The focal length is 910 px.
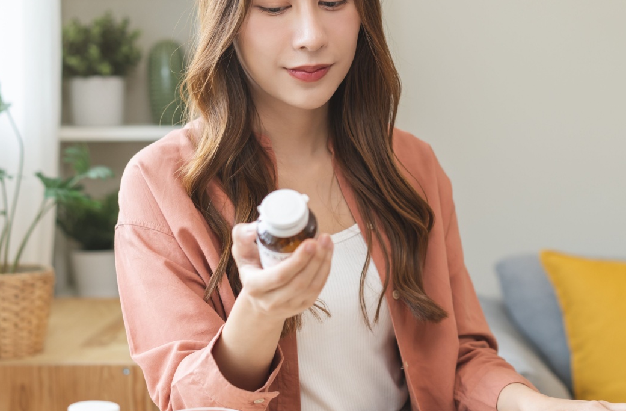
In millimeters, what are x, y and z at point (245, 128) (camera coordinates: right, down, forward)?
(-97, -111, 1315)

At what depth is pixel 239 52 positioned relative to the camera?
126 centimetres

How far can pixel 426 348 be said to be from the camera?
135 centimetres

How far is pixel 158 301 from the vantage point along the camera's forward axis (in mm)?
1143

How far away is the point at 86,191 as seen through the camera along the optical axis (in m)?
2.74

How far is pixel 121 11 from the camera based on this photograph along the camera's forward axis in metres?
2.68

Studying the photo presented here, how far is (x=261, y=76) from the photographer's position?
124 cm

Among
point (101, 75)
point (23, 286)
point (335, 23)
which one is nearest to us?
point (335, 23)

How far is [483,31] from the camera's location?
2596 millimetres

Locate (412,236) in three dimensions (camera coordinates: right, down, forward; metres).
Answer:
(0.15, 0.05, 1.38)

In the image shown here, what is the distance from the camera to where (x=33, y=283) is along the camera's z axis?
6.64 feet

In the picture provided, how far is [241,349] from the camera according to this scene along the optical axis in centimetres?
102

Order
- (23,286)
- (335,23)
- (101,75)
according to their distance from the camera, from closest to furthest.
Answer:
1. (335,23)
2. (23,286)
3. (101,75)

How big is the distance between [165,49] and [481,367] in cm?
152

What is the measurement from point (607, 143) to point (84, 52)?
4.95 ft

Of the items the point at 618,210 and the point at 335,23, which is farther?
the point at 618,210

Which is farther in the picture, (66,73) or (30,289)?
(66,73)

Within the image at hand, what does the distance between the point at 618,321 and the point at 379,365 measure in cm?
98

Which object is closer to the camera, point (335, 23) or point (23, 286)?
point (335, 23)

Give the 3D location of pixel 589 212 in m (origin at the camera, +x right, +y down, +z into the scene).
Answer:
(0.81, 0.02, 2.62)

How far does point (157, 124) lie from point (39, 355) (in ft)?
2.63

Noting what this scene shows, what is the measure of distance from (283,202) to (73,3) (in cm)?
212

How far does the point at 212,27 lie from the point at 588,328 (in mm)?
1308
